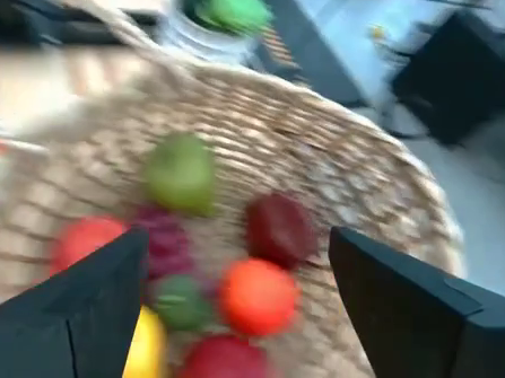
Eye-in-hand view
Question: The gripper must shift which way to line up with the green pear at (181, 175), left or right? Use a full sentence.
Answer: Compared with the jaws, the green pear at (181, 175) is off to the left.

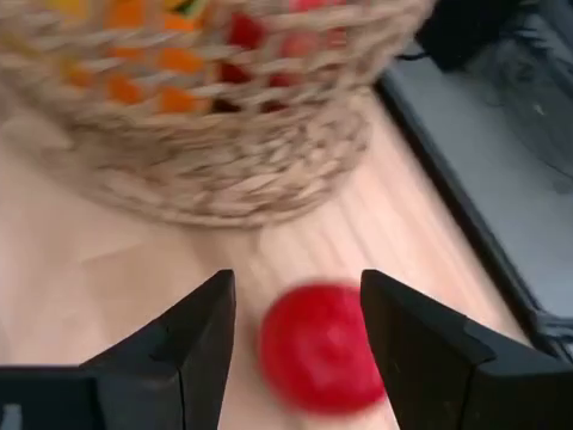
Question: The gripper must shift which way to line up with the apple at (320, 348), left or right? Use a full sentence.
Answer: Compared with the jaws, the apple at (320, 348) is off to the right.

